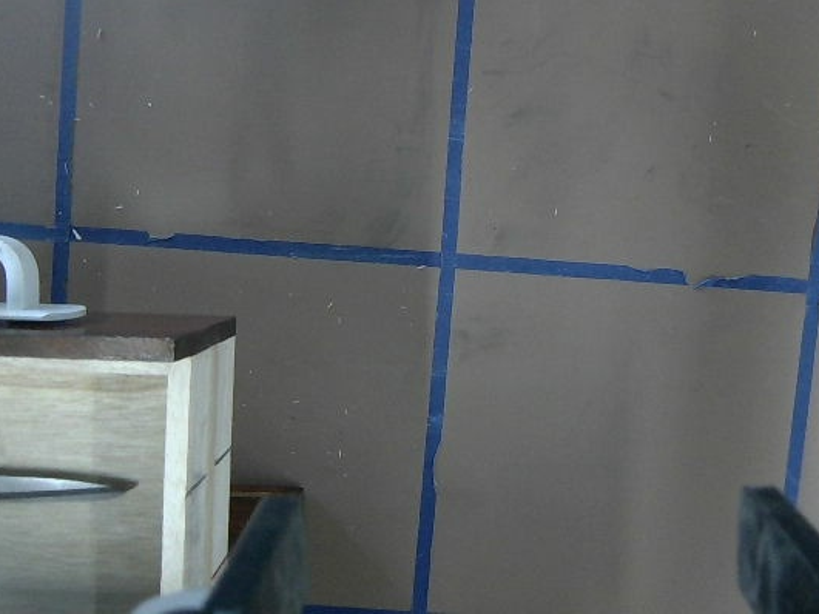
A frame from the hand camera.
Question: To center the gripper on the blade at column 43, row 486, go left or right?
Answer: left

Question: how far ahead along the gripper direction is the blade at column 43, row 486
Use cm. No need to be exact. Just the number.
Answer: 17

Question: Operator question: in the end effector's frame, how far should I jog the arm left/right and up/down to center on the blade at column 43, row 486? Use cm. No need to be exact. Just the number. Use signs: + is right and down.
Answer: -21, 7

